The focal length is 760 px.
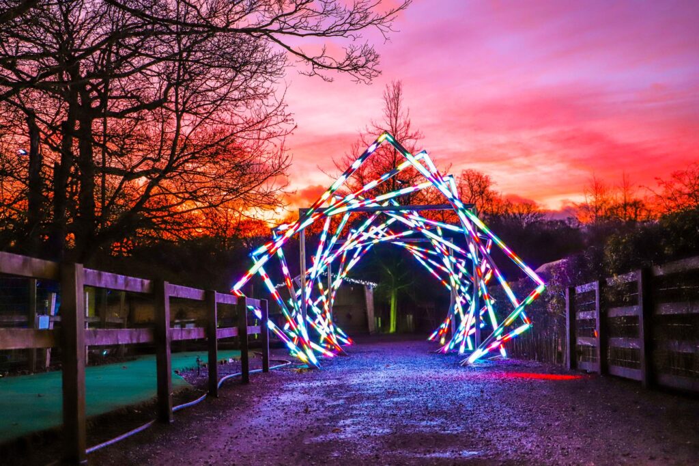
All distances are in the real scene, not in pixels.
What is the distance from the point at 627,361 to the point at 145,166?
745 cm

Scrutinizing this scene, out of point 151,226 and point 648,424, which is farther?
point 151,226

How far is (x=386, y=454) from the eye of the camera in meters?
5.32

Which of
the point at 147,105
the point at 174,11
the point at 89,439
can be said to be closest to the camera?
the point at 89,439

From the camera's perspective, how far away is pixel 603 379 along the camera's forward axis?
10.0 meters

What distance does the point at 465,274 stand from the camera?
21344mm

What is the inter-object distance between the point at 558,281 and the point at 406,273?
2552 centimetres

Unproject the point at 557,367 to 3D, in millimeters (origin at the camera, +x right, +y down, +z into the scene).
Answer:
(3594, 2319, 13062)

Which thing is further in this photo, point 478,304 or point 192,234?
point 478,304

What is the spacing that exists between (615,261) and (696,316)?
10.1 ft

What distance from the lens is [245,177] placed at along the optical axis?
11.8 m

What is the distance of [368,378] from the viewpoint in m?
11.7

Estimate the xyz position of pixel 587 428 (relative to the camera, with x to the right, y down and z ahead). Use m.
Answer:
(1.94, 1.59, 6.18)

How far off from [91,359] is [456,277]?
31.5 ft

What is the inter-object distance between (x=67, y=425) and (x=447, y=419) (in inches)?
137

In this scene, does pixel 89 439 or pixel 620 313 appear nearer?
pixel 89 439

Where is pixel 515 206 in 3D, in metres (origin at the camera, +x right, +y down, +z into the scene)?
(10.77, -1.70, 48.97)

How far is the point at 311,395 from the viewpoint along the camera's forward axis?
9.48 metres

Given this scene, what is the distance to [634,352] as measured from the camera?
32.1ft

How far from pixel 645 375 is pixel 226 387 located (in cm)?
541

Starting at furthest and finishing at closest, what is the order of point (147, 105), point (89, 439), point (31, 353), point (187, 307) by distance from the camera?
point (187, 307) > point (31, 353) > point (147, 105) > point (89, 439)

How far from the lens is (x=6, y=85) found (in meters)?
7.80

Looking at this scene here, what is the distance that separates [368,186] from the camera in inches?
607
